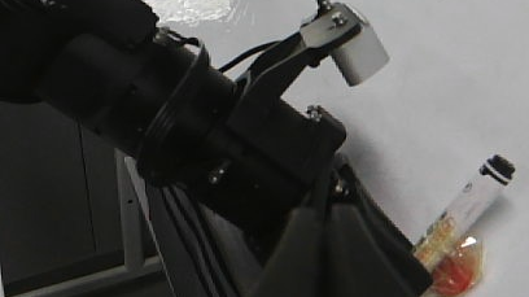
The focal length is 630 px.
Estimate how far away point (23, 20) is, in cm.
25.6
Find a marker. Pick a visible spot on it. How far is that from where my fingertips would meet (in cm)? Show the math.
Where the fingertips would meet: pixel (330, 255), depth: about 11.7 cm
Marker: pixel (471, 205), depth: about 33.7 cm
Ahead = object depth - fingertip depth = 33.7 - 11.7 = 22.0 cm
Right of the fingertips: about 7.6 cm
Down from the fingertips: about 3.3 cm
Total distance = sqrt(ahead^2 + right^2 + down^2) = sqrt(22.0^2 + 7.6^2 + 3.3^2) = 23.5 cm
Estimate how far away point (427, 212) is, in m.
0.371
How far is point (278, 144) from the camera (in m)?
0.288
